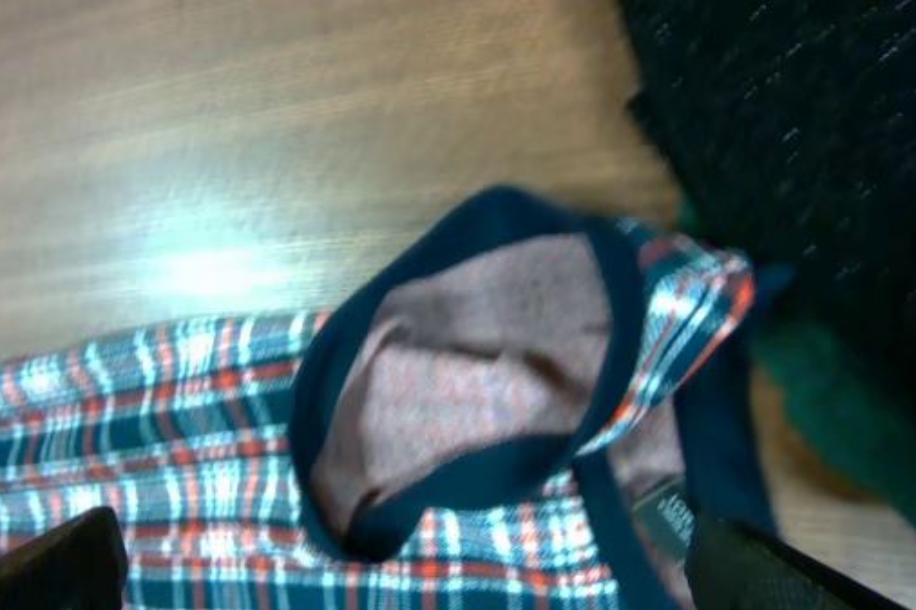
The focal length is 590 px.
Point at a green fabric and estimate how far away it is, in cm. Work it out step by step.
Location: (853, 424)
Edges: (834, 470), (900, 406)
Span in the image = √((900 − 834)² + (470 − 406)²) = 92 px
Actual span ≈ 3.1 cm
Depth = focal length × actual span / span in the image = 590 × 3.1 / 92 = 19.9 cm
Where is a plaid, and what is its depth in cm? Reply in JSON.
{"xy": [133, 422], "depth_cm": 30.7}
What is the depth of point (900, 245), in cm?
17.1
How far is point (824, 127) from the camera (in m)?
0.177
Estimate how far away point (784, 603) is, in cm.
7.3
